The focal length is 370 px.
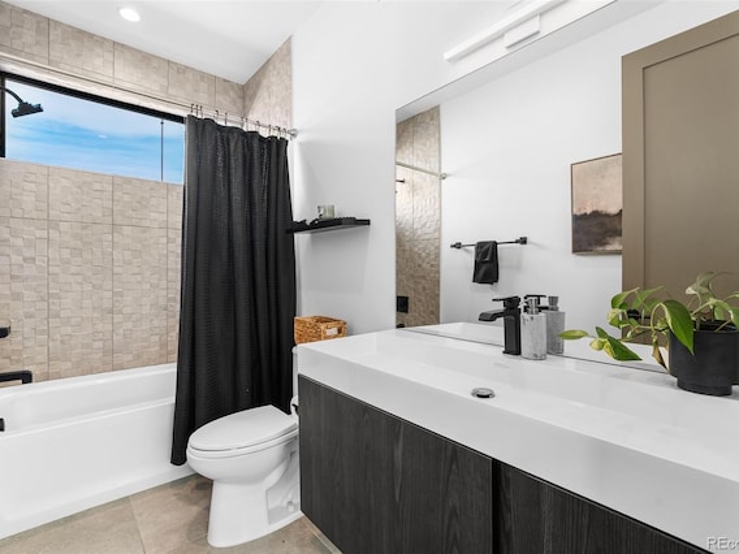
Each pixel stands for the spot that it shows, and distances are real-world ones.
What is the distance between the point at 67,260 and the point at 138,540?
1.70 meters

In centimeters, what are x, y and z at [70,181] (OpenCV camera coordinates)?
(-188, -60, 238)

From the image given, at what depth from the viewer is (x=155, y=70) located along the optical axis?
8.72 ft

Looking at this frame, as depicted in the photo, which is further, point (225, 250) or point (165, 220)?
point (165, 220)

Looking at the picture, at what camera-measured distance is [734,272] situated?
0.83 meters

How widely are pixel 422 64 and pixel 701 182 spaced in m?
1.11

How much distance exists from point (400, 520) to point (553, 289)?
786 millimetres

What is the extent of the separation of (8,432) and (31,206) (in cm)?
131

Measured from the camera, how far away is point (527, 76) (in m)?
1.20

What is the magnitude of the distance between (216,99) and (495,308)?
280 centimetres

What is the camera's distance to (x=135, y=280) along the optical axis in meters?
2.59

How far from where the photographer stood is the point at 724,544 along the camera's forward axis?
1.52 ft

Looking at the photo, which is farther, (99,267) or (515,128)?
(99,267)

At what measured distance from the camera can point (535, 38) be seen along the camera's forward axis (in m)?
1.17

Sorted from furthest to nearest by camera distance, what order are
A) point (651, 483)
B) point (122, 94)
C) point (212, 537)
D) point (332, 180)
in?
point (122, 94)
point (332, 180)
point (212, 537)
point (651, 483)

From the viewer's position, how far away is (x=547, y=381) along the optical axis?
3.21 feet

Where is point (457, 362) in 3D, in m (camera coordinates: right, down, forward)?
(0.28, 0.28, 1.20)

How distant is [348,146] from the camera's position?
1.99 metres

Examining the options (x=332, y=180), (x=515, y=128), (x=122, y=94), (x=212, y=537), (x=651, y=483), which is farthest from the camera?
(x=122, y=94)

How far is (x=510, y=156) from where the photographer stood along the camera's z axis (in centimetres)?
123

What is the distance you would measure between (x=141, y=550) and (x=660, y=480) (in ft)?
6.37

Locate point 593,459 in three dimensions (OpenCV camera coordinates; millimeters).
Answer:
(356, 290, 583)
